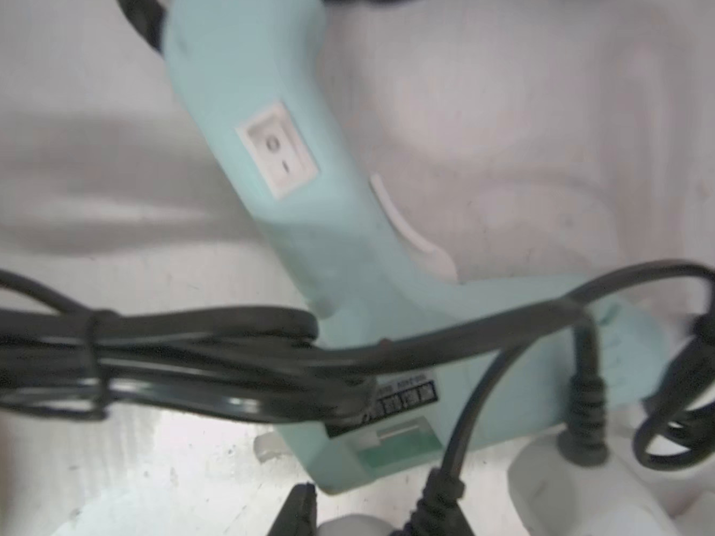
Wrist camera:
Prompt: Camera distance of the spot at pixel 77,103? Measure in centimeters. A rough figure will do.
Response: 8 cm

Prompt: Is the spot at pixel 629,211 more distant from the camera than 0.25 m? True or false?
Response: False

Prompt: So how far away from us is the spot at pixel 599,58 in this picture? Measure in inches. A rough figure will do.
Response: 4 in

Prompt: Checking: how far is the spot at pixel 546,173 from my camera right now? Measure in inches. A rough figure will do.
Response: 4 in

